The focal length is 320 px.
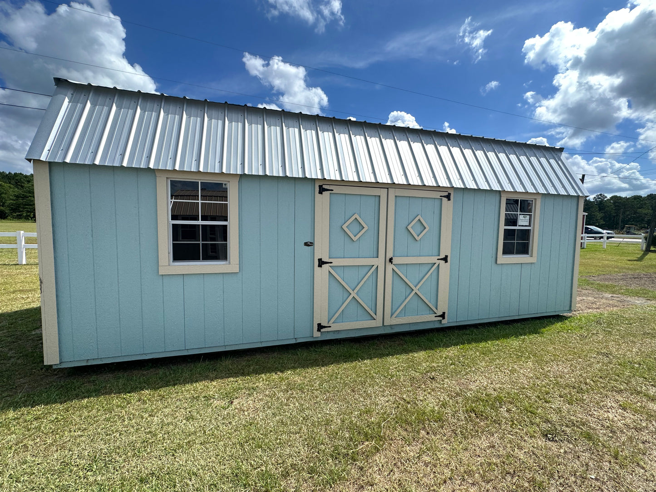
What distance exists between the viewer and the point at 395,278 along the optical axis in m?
5.13

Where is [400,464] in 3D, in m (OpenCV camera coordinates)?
(0.56, 1.69, 2.47)

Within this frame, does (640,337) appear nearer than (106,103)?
No

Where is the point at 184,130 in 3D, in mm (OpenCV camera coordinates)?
(-1882, -1505, 4160)

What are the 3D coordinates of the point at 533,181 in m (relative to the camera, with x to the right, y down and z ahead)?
(3.86, -1.21, 5.97)

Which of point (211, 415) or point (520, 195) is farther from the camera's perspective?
point (520, 195)

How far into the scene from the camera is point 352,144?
5.00 metres

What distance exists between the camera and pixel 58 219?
11.9 feet

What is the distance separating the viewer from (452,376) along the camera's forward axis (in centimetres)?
391

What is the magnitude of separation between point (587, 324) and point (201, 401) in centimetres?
675

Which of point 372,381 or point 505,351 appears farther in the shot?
point 505,351

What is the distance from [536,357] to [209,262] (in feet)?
15.5

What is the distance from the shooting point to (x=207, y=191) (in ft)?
13.6

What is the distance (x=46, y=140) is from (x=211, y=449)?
3.65 meters

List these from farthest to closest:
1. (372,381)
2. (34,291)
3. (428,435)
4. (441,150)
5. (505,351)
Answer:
(34,291)
(441,150)
(505,351)
(372,381)
(428,435)

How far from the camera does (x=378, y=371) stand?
400cm

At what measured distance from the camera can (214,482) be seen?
7.36 feet

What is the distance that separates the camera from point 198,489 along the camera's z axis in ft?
7.16

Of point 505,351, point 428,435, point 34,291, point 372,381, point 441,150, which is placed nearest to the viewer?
point 428,435

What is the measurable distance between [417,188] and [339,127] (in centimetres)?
159

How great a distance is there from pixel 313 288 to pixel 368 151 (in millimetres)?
2311

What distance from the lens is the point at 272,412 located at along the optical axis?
309cm

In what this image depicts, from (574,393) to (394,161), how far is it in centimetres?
376
